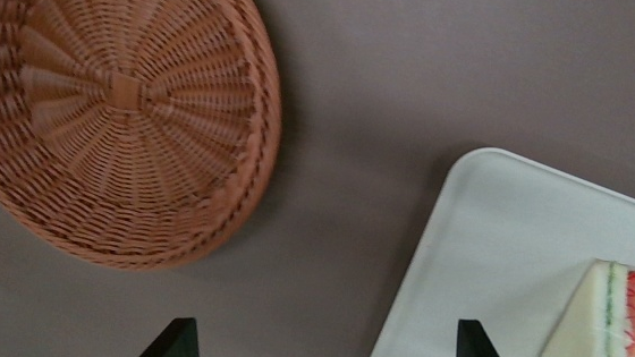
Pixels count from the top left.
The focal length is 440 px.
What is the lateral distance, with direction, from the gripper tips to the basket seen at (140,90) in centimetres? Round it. left: 18
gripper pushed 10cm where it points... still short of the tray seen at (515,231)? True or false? True
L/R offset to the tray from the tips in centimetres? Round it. right: 14
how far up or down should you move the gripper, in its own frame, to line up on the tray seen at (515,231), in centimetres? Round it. down: 2
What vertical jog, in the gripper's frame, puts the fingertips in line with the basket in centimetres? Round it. up: 10
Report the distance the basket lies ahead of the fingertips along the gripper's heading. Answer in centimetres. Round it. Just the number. 23
